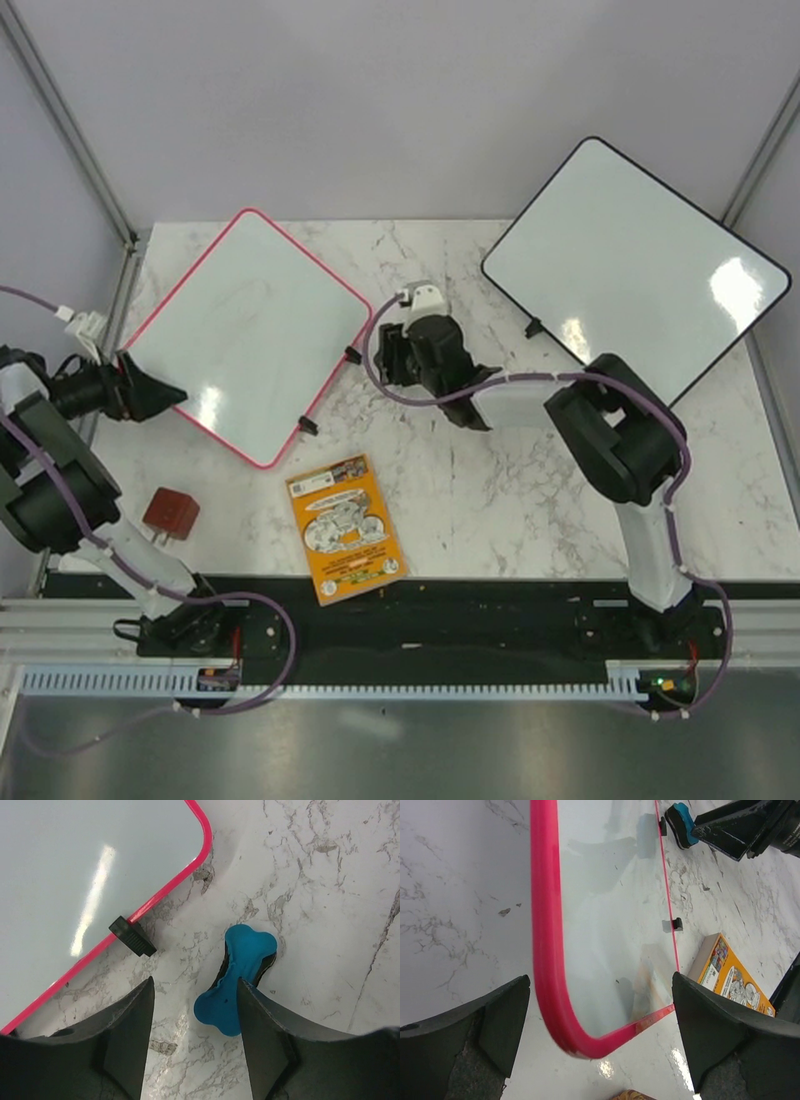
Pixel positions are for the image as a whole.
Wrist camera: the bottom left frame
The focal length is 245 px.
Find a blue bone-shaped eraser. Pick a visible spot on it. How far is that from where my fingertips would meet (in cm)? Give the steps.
Where the fingertips would meet: pixel (195, 984), depth: about 14.9 cm
Blue bone-shaped eraser: pixel (240, 966), depth: about 16.3 cm
Ahead = object depth - fingertip depth = 16.3 - 14.9 = 1.4 cm
Right of the fingertips: about 3.0 cm
Down from the fingertips: about -1.1 cm
Distance = sqrt(ahead^2 + right^2 + down^2) = sqrt(1.4^2 + 3.0^2 + (-1.1)^2) = 3.5 cm
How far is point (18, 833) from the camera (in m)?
0.175
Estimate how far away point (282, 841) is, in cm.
20.2
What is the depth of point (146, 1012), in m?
0.123
